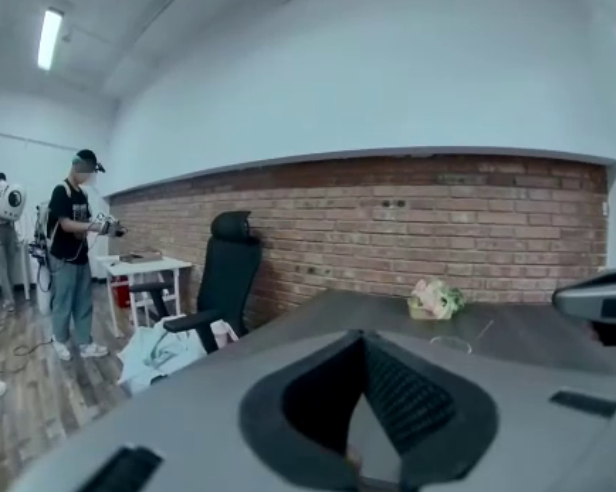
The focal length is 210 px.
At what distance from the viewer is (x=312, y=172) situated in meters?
1.119

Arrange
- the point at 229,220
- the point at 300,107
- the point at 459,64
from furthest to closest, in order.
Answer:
the point at 229,220, the point at 300,107, the point at 459,64

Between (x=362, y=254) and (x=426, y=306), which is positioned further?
(x=362, y=254)

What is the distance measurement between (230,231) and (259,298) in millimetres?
441

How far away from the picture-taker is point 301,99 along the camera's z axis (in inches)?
38.89

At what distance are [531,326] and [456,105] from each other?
0.902 m

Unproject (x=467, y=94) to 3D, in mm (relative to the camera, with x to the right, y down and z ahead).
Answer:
(622, -630, 586)

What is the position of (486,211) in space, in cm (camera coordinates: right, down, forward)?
(75.3, -13.7, 70.3)

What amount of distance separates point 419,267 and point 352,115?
0.764m

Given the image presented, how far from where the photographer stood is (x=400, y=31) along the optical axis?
69.4cm

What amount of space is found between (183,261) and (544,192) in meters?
2.405

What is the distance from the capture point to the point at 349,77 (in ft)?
2.780

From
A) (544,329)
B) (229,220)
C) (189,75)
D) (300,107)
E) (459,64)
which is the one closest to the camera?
(544,329)

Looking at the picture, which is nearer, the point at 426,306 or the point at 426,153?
the point at 426,306

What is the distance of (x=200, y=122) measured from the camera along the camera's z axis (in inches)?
56.63

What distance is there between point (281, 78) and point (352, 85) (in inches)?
18.62

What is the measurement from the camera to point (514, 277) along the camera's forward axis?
2.137ft

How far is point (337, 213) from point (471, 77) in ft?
2.962

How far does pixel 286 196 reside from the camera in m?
1.214

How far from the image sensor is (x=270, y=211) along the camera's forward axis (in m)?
1.274

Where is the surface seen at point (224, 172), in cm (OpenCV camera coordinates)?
(-60.0, -50.5, 147.6)

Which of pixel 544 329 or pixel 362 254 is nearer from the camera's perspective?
pixel 544 329

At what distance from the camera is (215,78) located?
1.387 meters
